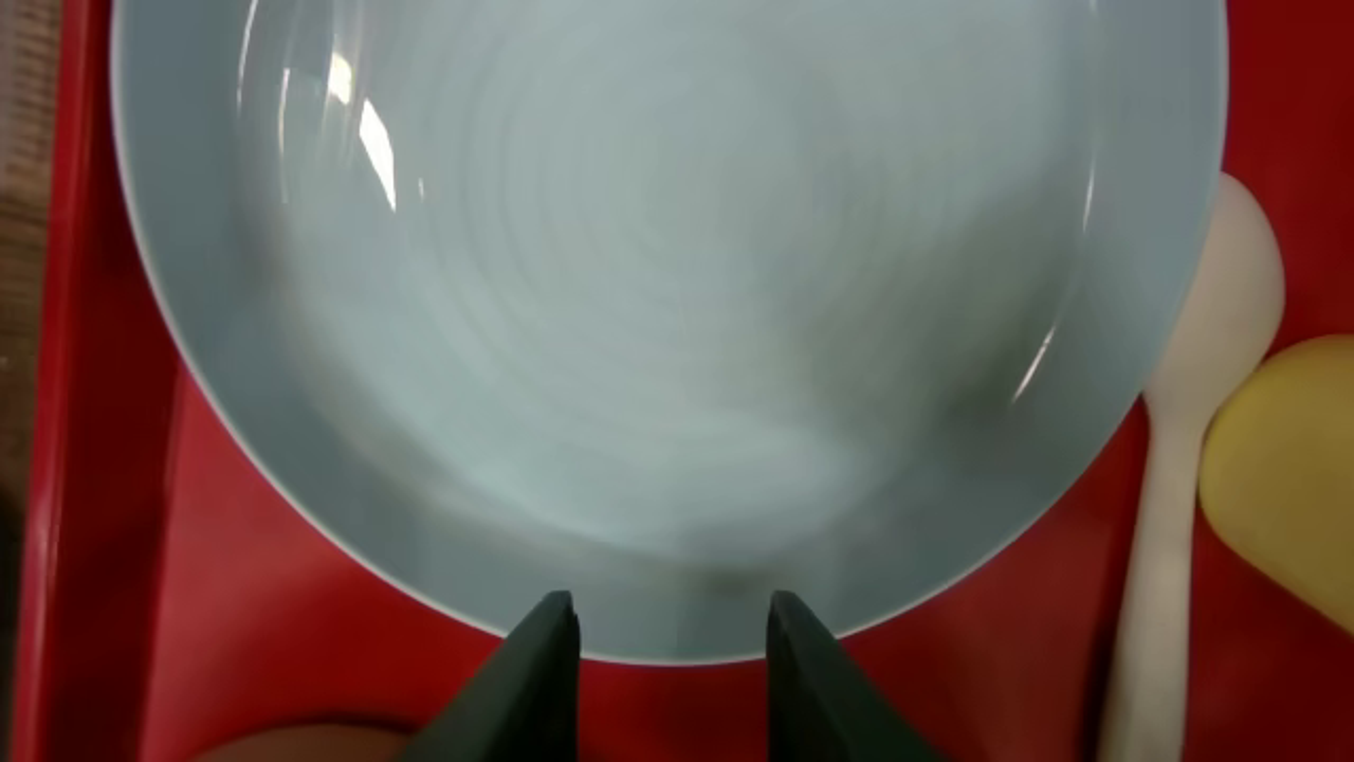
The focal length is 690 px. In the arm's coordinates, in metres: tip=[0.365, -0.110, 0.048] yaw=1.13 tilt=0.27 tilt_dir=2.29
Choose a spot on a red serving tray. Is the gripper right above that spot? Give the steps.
Red serving tray: at (208, 627)
Spot straight below the gripper: (645, 490)
Error right in the picture ≈ -0.094 m
Error up in the picture ≈ -0.030 m
Picture right, in the arm's axes = (cos(yaw), sin(yaw)) = (cos(1.13), sin(1.13)) = (0.427, 0.904)
Picture up, in the arm's axes = (-sin(yaw), cos(yaw)) = (-0.904, 0.427)
Move = error right × picture right + error up × picture up = -0.094 × (0.427, 0.904) + (-0.030) × (-0.904, 0.427) = (-0.013, -0.098) m
Goal = tip + move = (0.365, -0.110) + (-0.013, -0.098) = (0.352, -0.208) m
Length of the move = √((-0.013)² + (-0.098)²) = 0.099 m
Lined up (within 0.02 m)? 0.099 ≥ 0.02, so no
